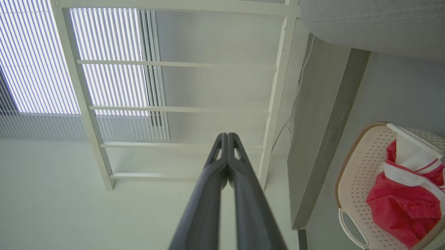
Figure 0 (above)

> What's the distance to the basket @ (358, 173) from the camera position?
0.470 m.
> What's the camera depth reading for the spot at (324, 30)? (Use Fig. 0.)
0.318 m.
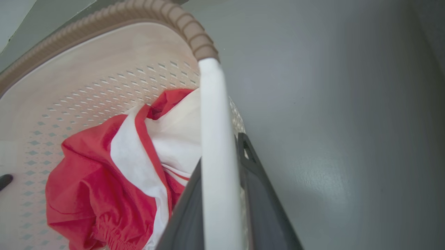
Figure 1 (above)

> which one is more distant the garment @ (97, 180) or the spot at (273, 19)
The spot at (273, 19).
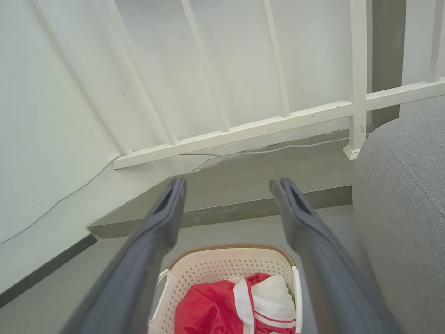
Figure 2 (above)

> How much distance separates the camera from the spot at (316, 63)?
0.834 m.
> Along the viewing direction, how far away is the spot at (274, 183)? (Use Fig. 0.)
0.992 m.
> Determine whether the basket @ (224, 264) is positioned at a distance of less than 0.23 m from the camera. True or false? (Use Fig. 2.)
False.
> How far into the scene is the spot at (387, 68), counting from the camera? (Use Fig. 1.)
0.184 m.
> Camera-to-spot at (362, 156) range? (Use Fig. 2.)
0.409 m.
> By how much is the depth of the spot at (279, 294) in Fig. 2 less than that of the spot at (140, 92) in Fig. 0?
0.401 m.
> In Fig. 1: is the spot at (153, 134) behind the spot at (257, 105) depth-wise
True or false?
False.
